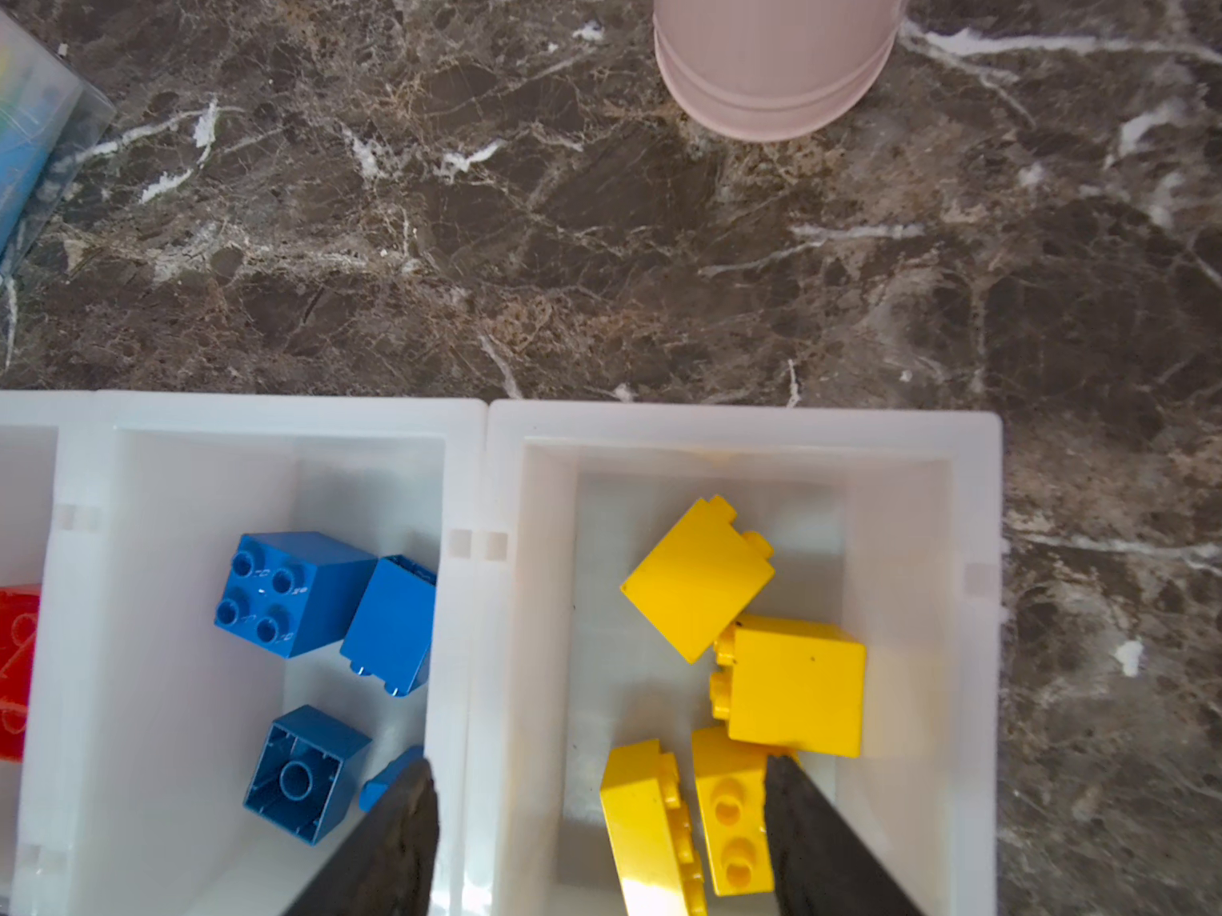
Prompt: Which side of the blue brick seen at column 299, row 578 needs a block so the yellow lego seen at column 705, row 571 can't slide sideways into it, left or right, from the camera's view?
Response: right

Prompt: If the picture were rotated 90 degrees clockwise, would the yellow lego seen at column 705, row 571 appear above or below the blue brick seen at column 299, row 578?
Response: below

